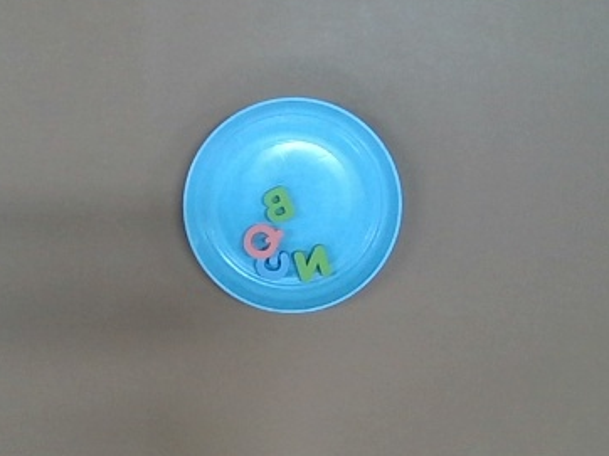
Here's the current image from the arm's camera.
Prompt: At what distance from the camera does the blue plate appear? Answer in cm. A rough figure will do. Write numbers in words.
Response: sixty-one centimetres

Prompt: Judging by the image, how wide do you think the blue plate is? Answer in cm. A rough figure will do. Write numbers in words.
Response: twenty centimetres

